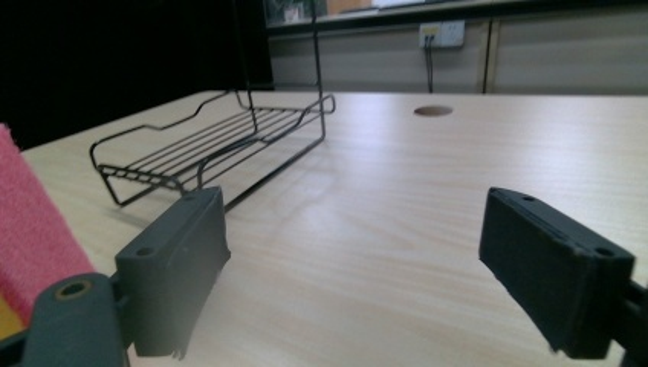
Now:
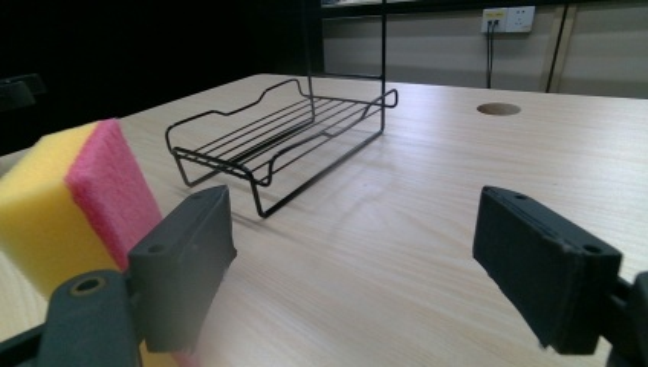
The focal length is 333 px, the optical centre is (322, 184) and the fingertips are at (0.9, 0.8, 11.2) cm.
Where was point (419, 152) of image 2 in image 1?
[359, 154]
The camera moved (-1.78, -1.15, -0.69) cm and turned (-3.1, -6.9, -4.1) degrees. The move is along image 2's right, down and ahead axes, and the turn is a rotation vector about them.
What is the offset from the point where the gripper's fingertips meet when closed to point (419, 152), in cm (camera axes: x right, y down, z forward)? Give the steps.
Match in image 1: (359, 154)
Lens distortion: small
With the camera's turn undone = (359, 154) rotated by (3.1, 6.9, 4.1) degrees = (403, 139)
Shift in x = 403 - 419 = -16 px
Pixels from centre = 403 - 322 = 81 px
Depth = (focal length * move right - pixels from centre * move ahead) / shift = (333 * (-1.78) - 81 * (-0.69)) / (-16) = (-592.74 - (-55.89)) / (-16) = -536.85 / (-16) = 33.6 cm
Right of the camera = (x - centre x) * depth / focal length = (419 - 322) * 33.6 / 333 = 9.8 cm
Down from the camera = (y - centre y) * depth / focal length = (152 - 184) * 33.6 / 333 = -3.2 cm
From the fingertips = (right, down, depth) - fingertips = (9.8, -3.2, 33.6) - (0.9, 0.8, 11.2) = (8.9, -4.0, 22.4) cm
Between the fingers? no
